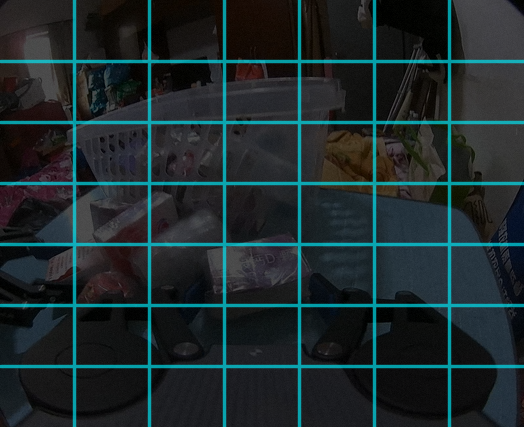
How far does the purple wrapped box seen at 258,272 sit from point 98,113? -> roughly 139.6in
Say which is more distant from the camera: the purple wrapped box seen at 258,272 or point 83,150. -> Farther: point 83,150
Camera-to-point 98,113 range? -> 99.7in.
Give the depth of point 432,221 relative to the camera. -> The camera is 8.3in from point 432,221.
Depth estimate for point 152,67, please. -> 100.3in.
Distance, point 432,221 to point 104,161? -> Looks like 13.7in.
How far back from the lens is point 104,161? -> Roughly 8.3in from the viewpoint.
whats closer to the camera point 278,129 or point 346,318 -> It looks like point 346,318 is nearer.
